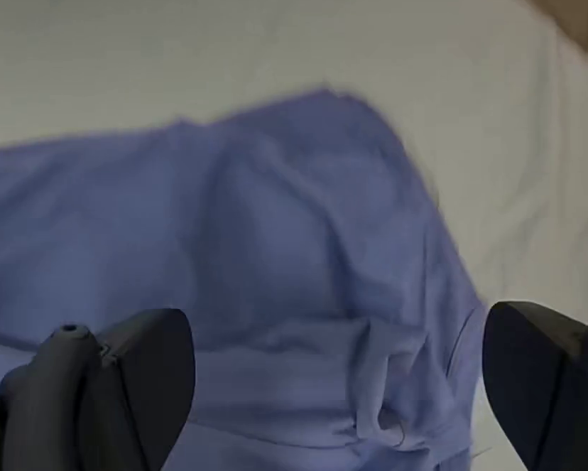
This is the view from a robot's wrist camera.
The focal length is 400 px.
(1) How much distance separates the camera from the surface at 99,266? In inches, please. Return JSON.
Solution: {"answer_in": 10.8}
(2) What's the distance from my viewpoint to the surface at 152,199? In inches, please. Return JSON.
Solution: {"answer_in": 11.6}
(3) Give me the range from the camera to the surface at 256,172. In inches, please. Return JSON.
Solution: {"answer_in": 11.2}
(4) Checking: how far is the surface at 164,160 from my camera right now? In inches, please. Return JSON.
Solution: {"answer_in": 12.0}
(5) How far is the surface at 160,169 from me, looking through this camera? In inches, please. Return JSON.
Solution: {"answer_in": 11.9}
